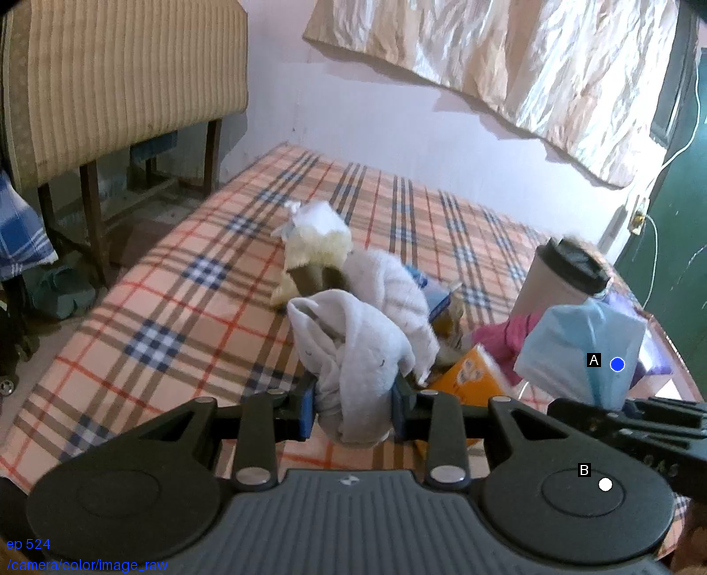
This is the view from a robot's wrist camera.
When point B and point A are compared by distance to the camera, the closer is point B.
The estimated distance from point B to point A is 0.149 metres.
